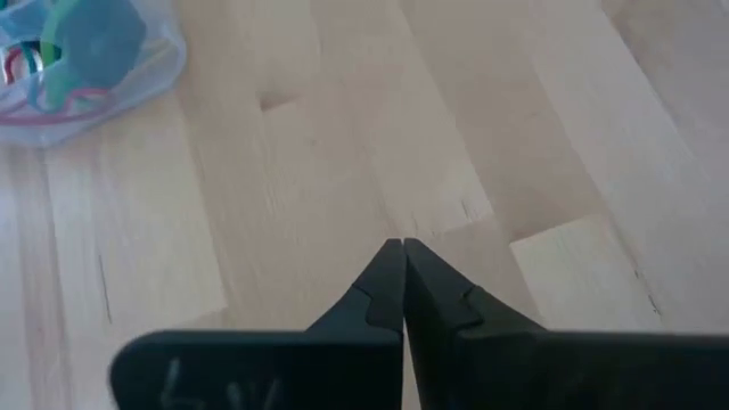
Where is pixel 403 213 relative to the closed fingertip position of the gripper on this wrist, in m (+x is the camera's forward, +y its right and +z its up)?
(0.073, 0.009, 0.014)

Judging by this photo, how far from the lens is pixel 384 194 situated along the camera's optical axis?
0.186m

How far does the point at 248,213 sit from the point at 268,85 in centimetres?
7.5

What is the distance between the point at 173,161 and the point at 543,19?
217 mm

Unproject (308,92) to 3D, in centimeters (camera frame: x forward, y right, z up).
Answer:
(20.7, -3.1, 6.2)

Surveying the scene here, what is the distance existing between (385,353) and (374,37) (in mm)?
205

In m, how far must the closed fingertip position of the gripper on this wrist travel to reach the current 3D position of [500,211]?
0.087

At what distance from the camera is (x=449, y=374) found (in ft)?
0.209

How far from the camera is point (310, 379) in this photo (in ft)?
0.111

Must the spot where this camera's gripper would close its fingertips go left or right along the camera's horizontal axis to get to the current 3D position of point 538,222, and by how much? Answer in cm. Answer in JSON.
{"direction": "right", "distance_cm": 7.1}

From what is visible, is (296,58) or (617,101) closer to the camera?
(617,101)

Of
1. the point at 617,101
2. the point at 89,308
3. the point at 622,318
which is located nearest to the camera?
the point at 622,318

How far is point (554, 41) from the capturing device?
190 millimetres

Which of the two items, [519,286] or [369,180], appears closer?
[519,286]

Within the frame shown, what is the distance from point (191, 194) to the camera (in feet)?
0.670

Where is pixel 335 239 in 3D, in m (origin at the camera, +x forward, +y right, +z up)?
(0.185, -0.014, -0.018)

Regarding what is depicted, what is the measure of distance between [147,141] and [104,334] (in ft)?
0.357

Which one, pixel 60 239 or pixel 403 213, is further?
pixel 60 239

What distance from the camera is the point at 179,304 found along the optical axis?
191mm

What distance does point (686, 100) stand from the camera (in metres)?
0.173

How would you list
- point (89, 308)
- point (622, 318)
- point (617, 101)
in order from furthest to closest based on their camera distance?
point (89, 308) > point (617, 101) > point (622, 318)

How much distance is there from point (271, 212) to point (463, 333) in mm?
150

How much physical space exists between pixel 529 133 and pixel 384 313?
5.91 inches

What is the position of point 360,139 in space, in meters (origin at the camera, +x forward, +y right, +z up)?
(0.195, -0.001, 0.034)

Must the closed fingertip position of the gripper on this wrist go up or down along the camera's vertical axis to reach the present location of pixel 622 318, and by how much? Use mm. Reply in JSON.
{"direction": "down", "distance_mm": 30}

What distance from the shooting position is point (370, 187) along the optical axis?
188mm

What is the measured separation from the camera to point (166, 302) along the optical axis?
193 millimetres
